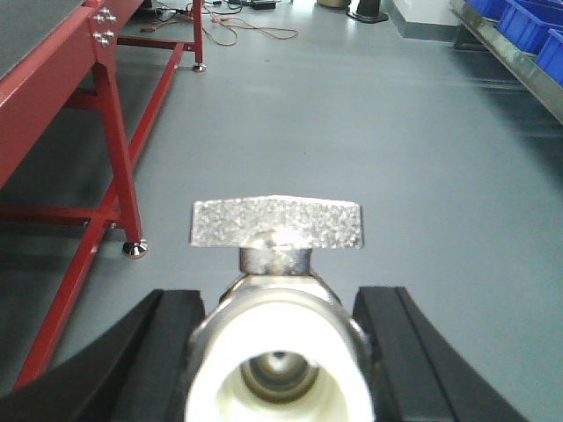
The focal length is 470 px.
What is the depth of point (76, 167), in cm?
173.6
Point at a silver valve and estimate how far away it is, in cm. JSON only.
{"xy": [276, 230], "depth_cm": 11.8}
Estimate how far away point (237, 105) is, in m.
2.226
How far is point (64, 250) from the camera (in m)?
1.458
